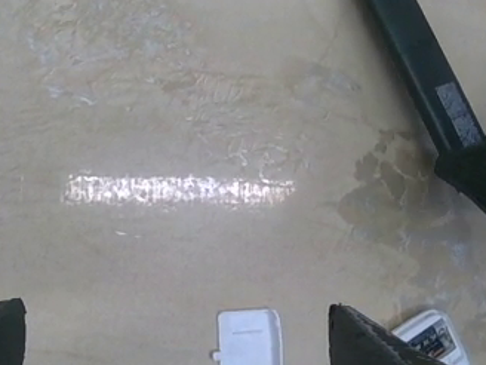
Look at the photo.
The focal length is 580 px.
Q: Using clock directions with 12 straight ahead, is the long black remote control nearer 3 o'clock or 9 o'clock for someone behind the camera facing the same way?
A: 3 o'clock
Q: Would shifting the gripper slightly rightward, as seen by the camera, bring it nearer to the long black remote control?
A: yes
